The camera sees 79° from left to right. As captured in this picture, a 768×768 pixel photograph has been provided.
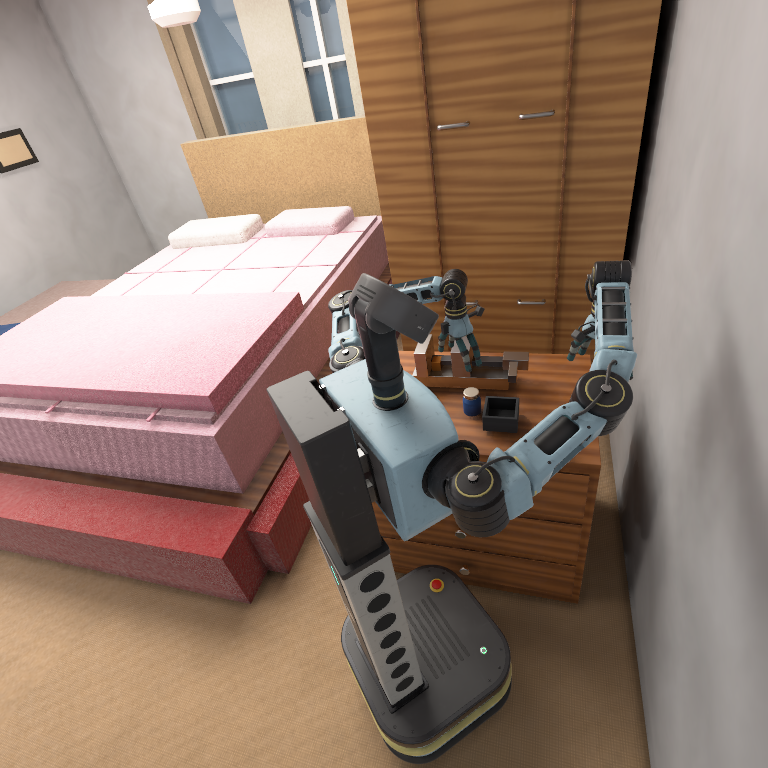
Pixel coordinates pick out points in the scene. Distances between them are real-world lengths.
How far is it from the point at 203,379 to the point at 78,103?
162.96 inches

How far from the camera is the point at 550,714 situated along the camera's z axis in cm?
142.3

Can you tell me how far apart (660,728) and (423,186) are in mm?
1878

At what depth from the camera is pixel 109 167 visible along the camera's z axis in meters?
4.665

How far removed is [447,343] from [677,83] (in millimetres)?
1268

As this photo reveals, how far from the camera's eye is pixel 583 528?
141.4 cm

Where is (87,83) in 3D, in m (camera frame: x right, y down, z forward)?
(-2.710, -2.747, 4.278)

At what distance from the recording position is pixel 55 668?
5.869 feet

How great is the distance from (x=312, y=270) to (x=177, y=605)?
1.870 meters

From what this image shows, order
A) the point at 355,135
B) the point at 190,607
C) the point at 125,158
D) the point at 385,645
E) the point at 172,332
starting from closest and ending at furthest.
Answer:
the point at 385,645 < the point at 190,607 < the point at 172,332 < the point at 355,135 < the point at 125,158

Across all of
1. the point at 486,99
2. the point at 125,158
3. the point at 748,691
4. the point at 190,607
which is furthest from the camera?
the point at 125,158

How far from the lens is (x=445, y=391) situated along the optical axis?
1594mm

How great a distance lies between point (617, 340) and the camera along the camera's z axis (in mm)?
847

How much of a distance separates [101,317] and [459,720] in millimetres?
2511

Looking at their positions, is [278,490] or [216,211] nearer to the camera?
[278,490]

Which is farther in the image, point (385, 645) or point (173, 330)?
point (173, 330)

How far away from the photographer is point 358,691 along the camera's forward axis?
5.111 feet

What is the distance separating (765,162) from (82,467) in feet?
8.518

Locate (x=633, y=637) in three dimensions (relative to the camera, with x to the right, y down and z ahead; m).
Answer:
(0.828, 0.842, 1.554)

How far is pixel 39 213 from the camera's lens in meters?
4.037

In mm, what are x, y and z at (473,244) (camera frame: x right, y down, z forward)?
(371, -578, 1941)

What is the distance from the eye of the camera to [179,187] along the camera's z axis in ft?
15.354

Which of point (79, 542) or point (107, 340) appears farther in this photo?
point (107, 340)
